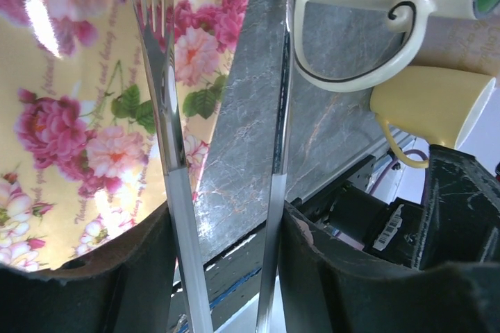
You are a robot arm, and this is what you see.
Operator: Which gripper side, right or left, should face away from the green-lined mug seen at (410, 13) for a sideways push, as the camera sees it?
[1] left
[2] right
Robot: 1
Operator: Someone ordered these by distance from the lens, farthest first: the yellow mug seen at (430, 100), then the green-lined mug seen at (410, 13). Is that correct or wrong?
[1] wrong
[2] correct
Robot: 2
